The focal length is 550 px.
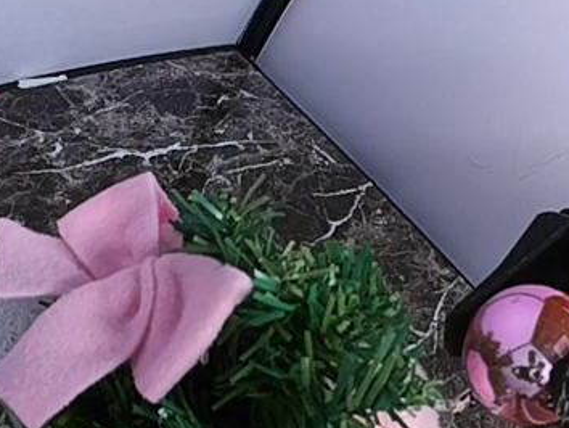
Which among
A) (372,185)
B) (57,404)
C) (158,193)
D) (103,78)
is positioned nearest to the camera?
(57,404)

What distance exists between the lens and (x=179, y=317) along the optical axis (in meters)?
0.148

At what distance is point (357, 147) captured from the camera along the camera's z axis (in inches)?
32.99

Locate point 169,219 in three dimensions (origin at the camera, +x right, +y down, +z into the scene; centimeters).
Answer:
(-4.1, 0.2, 19.6)

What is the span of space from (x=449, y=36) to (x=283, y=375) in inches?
25.98

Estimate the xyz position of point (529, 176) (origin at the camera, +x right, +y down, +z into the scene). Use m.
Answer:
(0.322, -0.055, 0.679)

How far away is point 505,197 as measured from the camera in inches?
27.91

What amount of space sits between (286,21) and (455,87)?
0.300 m

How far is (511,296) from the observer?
163 millimetres

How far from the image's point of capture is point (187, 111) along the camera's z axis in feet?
2.182

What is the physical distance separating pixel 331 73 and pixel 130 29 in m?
0.311

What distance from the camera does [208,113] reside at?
0.683m

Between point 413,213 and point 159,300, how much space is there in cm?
69.2

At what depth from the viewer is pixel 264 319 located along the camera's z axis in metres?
0.146

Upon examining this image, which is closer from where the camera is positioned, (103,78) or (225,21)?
(103,78)

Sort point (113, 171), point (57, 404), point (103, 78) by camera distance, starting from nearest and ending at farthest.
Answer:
point (57, 404)
point (113, 171)
point (103, 78)

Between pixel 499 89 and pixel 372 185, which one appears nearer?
pixel 499 89

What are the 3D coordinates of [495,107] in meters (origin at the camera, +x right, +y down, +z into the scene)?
(0.275, -0.145, 0.681)

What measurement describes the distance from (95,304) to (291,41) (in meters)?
0.767

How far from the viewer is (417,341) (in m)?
0.581

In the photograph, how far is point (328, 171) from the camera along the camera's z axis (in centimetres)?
72.1

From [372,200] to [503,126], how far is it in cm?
20.3

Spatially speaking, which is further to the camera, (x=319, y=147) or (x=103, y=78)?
(x=319, y=147)
